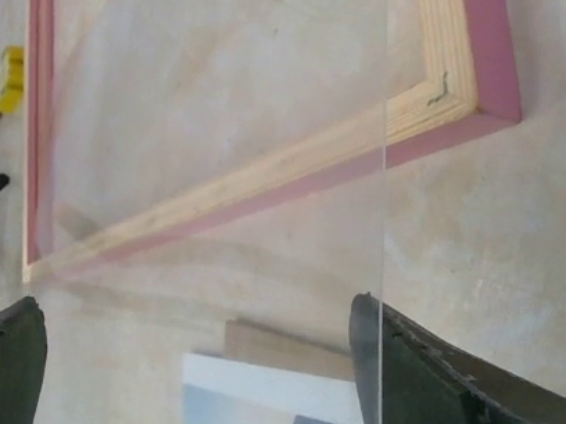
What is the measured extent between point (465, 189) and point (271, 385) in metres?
0.114

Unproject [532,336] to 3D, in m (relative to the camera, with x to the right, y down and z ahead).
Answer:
(0.066, 0.033, 0.167)

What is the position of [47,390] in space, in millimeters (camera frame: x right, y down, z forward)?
(-197, 150, 479)

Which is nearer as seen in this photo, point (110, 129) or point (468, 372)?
point (468, 372)

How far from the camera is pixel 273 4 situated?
0.884 ft

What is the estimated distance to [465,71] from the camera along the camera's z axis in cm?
16.7

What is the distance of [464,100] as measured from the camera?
0.166 meters

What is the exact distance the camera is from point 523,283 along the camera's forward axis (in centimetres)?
17.1

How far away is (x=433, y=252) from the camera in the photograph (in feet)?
0.637

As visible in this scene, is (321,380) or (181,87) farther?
(181,87)

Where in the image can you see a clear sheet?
(236, 237)

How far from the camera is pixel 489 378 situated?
0.320 ft

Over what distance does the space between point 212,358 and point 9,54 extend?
461mm

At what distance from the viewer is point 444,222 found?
0.192 meters

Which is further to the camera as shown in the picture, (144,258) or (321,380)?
(144,258)

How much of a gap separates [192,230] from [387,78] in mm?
130

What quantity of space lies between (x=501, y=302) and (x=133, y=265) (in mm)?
244

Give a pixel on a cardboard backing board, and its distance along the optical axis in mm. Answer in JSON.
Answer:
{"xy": [285, 351], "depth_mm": 243}

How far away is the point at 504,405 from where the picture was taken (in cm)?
8.5
